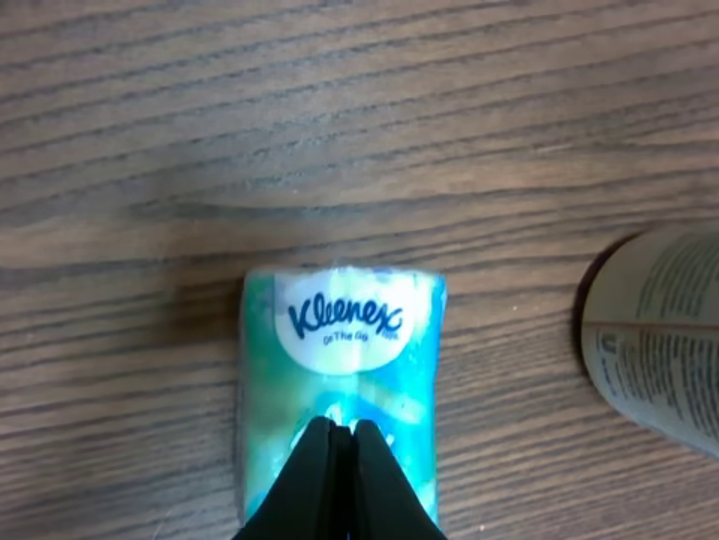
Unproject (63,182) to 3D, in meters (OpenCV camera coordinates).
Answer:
(-0.077, -0.023, 0.124)

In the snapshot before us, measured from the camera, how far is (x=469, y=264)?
0.15 metres

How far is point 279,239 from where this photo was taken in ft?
0.45

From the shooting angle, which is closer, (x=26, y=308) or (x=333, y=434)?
(x=333, y=434)

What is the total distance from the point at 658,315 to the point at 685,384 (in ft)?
0.06

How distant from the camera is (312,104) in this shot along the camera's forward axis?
138mm

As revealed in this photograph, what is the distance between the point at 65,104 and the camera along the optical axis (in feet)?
0.40

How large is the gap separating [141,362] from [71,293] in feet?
0.09

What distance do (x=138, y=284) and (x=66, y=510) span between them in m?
0.07

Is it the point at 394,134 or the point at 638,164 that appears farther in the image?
the point at 638,164

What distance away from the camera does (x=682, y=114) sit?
16.8 centimetres

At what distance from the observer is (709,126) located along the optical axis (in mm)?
171

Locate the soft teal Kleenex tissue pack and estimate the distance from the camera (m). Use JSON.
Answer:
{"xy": [342, 360], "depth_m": 0.107}

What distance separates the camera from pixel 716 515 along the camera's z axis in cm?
18.3

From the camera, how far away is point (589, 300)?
15.7cm

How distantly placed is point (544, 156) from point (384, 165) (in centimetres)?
5.3

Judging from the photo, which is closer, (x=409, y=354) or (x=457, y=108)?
(x=409, y=354)

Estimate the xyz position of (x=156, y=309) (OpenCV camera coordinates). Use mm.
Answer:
(-56, 11, 131)
